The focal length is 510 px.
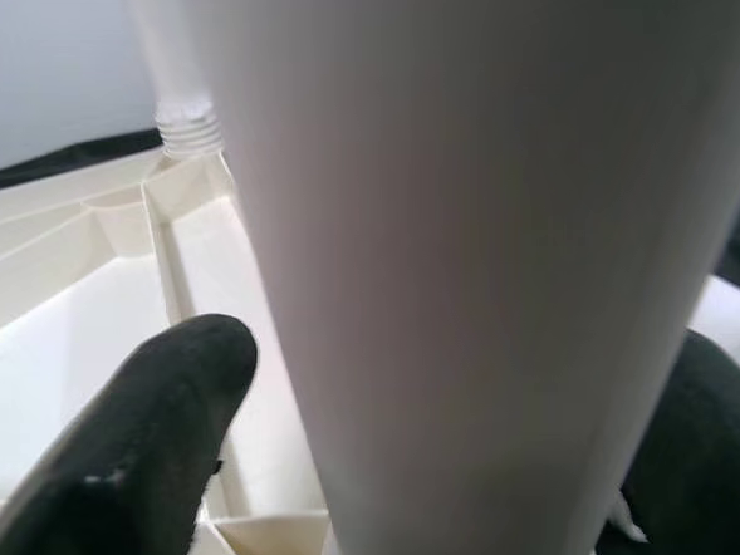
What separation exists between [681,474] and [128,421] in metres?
0.07

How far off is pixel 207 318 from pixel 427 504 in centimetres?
5.3

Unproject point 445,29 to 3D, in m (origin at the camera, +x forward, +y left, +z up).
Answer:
(0.038, -0.006, 0.018)

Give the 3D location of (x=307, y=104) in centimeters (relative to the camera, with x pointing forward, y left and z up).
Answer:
(4.4, 0.5, 1.5)

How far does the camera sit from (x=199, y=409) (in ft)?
0.23

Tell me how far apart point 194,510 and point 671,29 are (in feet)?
0.23

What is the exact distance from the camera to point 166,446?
0.06 meters

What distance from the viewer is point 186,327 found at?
8.7 centimetres

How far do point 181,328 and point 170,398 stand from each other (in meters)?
0.02

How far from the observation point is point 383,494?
6.6 centimetres

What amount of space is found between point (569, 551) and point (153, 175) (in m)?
0.33

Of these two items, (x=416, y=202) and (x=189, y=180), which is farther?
(x=189, y=180)

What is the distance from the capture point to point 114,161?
359 mm

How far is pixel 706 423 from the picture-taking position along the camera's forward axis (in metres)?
0.06

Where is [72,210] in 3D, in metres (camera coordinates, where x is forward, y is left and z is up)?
(0.309, 0.181, 0.041)

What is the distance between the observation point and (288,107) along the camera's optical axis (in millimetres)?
45

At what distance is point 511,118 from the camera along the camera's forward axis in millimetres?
40

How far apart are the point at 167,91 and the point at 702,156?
14.94 inches

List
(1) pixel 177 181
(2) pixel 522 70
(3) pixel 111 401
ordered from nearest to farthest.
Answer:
(2) pixel 522 70
(3) pixel 111 401
(1) pixel 177 181

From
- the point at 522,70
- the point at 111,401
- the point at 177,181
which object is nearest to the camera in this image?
the point at 522,70

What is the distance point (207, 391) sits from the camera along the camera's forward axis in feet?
0.24

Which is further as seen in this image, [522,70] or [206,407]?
[206,407]

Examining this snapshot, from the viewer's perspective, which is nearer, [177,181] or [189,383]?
[189,383]
